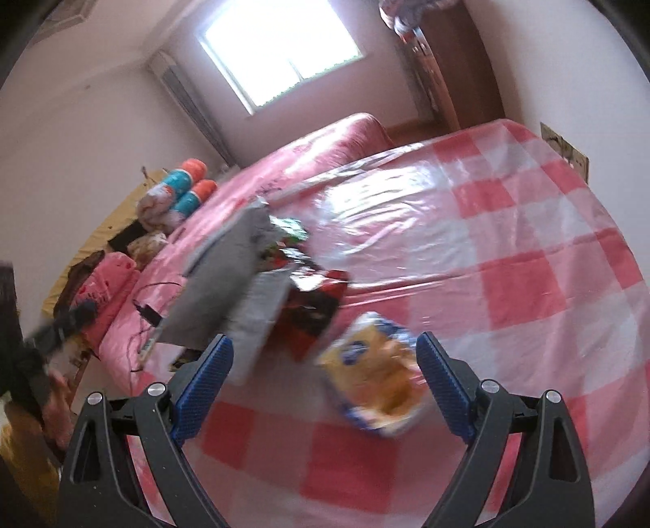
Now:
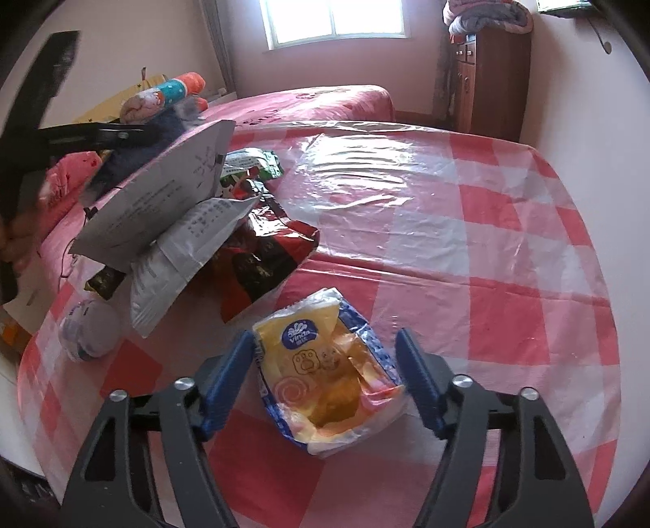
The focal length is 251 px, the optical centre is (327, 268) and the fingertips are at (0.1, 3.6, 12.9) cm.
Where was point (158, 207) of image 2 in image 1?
[219, 290]
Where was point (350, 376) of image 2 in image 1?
[398, 369]
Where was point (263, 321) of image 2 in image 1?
[324, 352]
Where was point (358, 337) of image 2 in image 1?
[397, 340]
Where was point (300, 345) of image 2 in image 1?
[357, 360]
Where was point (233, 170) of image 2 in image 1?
[267, 244]
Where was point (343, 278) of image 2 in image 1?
[379, 301]
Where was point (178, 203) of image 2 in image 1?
[233, 283]
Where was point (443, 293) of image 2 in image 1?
[459, 285]
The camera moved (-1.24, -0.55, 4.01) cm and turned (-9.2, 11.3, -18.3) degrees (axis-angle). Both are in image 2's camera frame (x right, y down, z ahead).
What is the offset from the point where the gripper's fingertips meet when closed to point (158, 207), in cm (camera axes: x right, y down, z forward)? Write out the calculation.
Match in image 1: (219, 290)
Lens distortion: too large to triangulate
Estimated depth: about 13.9 cm
Right of the camera: about -11.6 cm
Down from the camera: about -4.2 cm
Offset = (right, down, depth) - fingertips = (-11.6, -4.2, 13.9) - (0.1, 3.6, 12.9) = (-11.7, -7.8, 1.0) cm
If I closed now, would that point be between the fingertips? no
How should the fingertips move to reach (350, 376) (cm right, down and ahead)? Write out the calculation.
Match in image 1: (398, 369)
Lens distortion: too large to triangulate
Estimated depth: about 10.2 cm
Right of the camera: about 1.0 cm
Down from the camera: about 4.7 cm
Offset = (right, down, depth) - fingertips = (1.0, 4.7, 10.2) - (0.1, 3.6, 12.9) = (0.9, 1.1, -2.7) cm
If I closed now, would that point be between the fingertips? maybe
